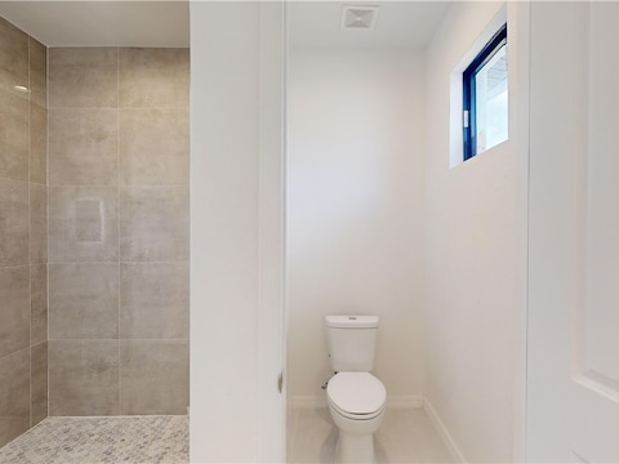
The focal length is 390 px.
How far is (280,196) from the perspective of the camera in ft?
3.36

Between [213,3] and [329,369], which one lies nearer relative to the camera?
[213,3]

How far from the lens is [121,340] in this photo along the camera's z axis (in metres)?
2.37

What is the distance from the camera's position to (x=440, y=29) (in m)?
2.33

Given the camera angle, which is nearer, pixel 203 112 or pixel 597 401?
pixel 597 401

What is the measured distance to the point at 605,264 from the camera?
0.60 m

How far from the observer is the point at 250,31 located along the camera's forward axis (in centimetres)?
102

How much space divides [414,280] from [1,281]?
238cm

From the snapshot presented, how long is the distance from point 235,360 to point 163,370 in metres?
1.56

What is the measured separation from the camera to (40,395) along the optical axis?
2.34 metres

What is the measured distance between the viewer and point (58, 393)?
7.83 ft

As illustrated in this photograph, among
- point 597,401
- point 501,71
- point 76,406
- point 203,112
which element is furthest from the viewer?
point 76,406

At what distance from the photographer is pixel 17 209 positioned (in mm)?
2167

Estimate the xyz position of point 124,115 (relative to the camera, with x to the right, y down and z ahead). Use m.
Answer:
(-1.08, -0.69, 2.35)

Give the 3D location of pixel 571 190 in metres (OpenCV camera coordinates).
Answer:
(0.47, -0.08, 0.67)

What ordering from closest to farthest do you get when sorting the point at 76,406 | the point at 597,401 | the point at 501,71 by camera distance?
the point at 597,401 → the point at 501,71 → the point at 76,406

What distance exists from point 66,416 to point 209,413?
6.15 ft

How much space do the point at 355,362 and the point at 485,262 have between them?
1147 millimetres

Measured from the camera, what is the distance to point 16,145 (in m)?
2.14

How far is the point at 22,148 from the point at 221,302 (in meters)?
1.86

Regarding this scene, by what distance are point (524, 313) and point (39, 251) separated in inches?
98.9

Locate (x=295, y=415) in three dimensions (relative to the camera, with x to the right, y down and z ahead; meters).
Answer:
(-0.08, 1.20, 2.55)

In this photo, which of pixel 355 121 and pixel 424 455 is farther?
pixel 355 121
